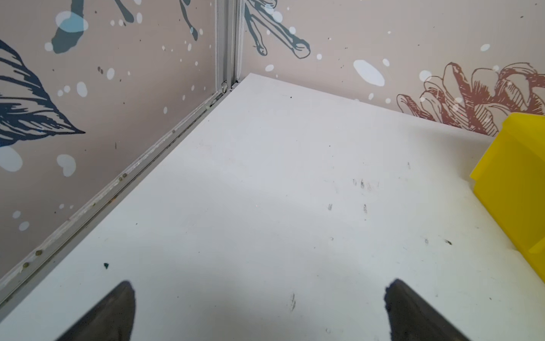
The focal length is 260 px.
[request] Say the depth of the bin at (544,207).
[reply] ~25.5 centimeters
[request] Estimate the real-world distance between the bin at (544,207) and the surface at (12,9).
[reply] ~47.8 centimeters
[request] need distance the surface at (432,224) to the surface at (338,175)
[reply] ~10.9 centimeters
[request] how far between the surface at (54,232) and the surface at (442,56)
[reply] ~58.4 centimeters
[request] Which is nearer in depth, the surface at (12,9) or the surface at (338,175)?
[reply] the surface at (12,9)
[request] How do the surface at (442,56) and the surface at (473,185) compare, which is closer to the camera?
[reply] the surface at (473,185)
